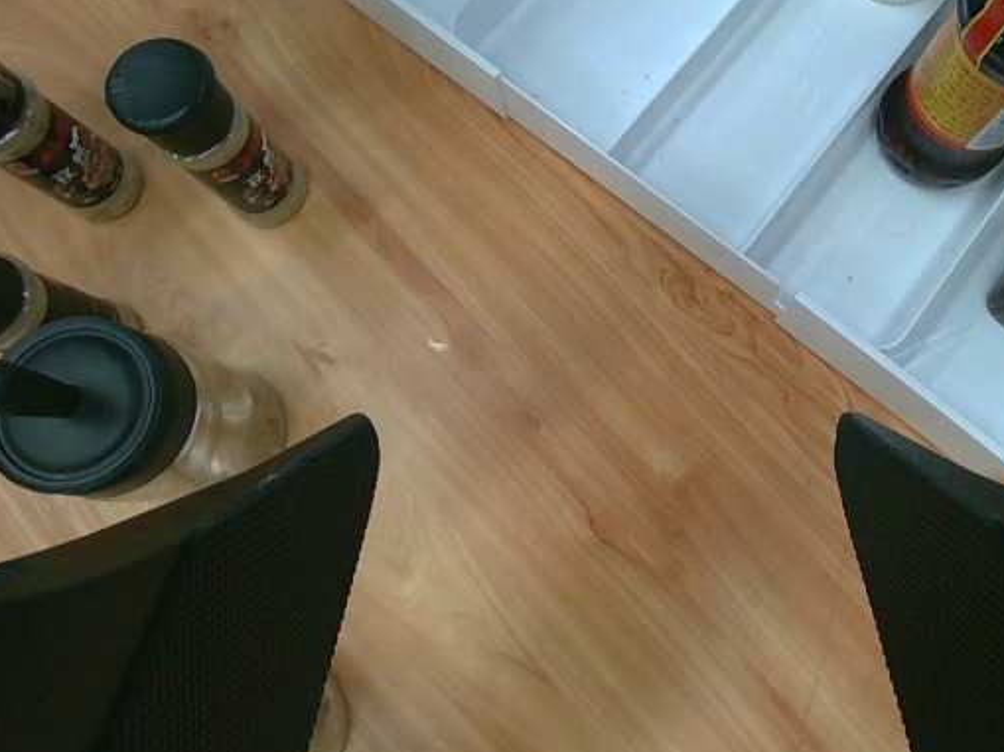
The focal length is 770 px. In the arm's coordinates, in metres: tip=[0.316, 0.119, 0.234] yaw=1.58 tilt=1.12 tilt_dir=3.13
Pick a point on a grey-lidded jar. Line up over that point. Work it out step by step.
Grey-lidded jar: pixel (158, 409)
Going straight down, the gripper lands at: (591, 499)
Error right in the picture ≈ -0.150 m
Error up in the picture ≈ 0.023 m
Picture right, in the arm's axes = (cos(yaw), sin(yaw)) = (cos(1.58), sin(1.58)) = (-0.009, 1.000)
Picture up, in the arm's axes = (-sin(yaw), cos(yaw)) = (-1.000, -0.009)
Move = error right · picture right + error up · picture up = -0.150 · (-0.009, 1.000) + 0.023 · (-1.000, -0.009) = (-0.022, -0.150) m
New position = tip + move = (0.316, 0.119) + (-0.022, -0.150) = (0.294, -0.031) m
Length of the move = √((-0.022)² + (-0.150)²) = 0.152 m
Lined up to begin with (within 0.02 m)? 0.152 ≥ 0.02, so no
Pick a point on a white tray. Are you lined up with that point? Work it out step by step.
White tray: pixel (667, 18)
Going straight down, the gripper lands at: (591, 499)
Error right in the picture ≈ 0.039 m
Error up in the picture ≈ 0.253 m
Picture right, in the arm's axes = (cos(yaw), sin(yaw)) = (cos(1.58), sin(1.58)) = (-0.009, 1.000)
Picture up, in the arm's axes = (-sin(yaw), cos(yaw)) = (-1.000, -0.009)
Move = error right · picture right + error up · picture up = 0.039 · (-0.009, 1.000) + 0.253 · (-1.000, -0.009) = (-0.253, 0.037) m
New position = tip + move = (0.316, 0.119) + (-0.253, 0.037) = (0.063, 0.156) m
Length of the move = √((-0.253)² + 0.037²) = 0.256 m
Lined up (within 0.02 m)? 0.256 ≥ 0.02, so no
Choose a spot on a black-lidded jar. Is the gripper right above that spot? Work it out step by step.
Black-lidded jar: pixel (168, 93)
Going straight down, the gripper lands at: (591, 499)
Error right in the picture ≈ -0.163 m
Error up in the picture ≈ 0.145 m
Picture right, in the arm's axes = (cos(yaw), sin(yaw)) = (cos(1.58), sin(1.58)) = (-0.009, 1.000)
Picture up, in the arm's axes = (-sin(yaw), cos(yaw)) = (-1.000, -0.009)
Move = error right · picture right + error up · picture up = -0.163 · (-0.009, 1.000) + 0.145 · (-1.000, -0.009) = (-0.144, -0.164) m
New position = tip + move = (0.316, 0.119) + (-0.144, -0.164) = (0.172, -0.045) m
Length of the move = √((-0.144)² + (-0.164)²) = 0.218 m
Lined up (within 0.02 m)? 0.218 ≥ 0.02, so no
